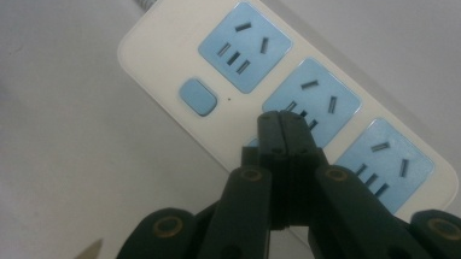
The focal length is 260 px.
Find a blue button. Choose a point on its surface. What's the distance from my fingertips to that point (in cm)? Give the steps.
Where the fingertips would meet: at (276, 129), depth ≈ 11.2 cm
Blue button: at (196, 94), depth ≈ 12.5 cm
Ahead = object depth - fingertip depth = 12.5 - 11.2 = 1.3 cm
Right of the fingertips ≈ -3.7 cm
Down from the fingertips ≈ -1.6 cm
Straight-line distance = √(ahead² + right² + down²) = √(1.3² + (-3.7)² + (-1.6)²) = 4.2 cm
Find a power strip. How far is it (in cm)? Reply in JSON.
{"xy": [226, 66], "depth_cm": 12.6}
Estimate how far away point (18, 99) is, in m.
0.17
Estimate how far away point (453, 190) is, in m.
0.11
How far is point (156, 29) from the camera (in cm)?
13.0
